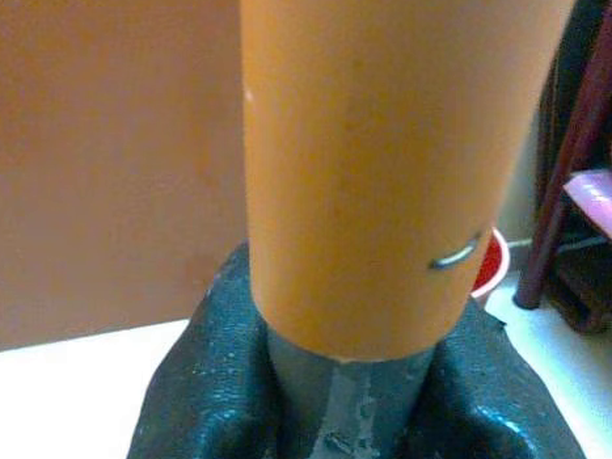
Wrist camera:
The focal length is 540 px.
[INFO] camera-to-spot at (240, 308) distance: 3 inches.
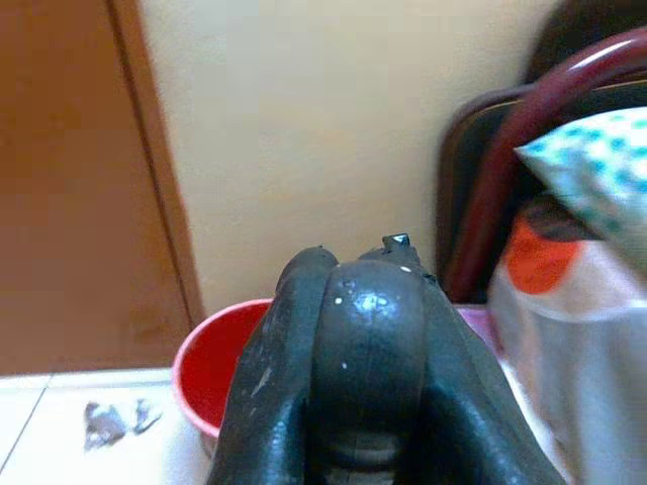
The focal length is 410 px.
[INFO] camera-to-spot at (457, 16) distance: 21 inches.
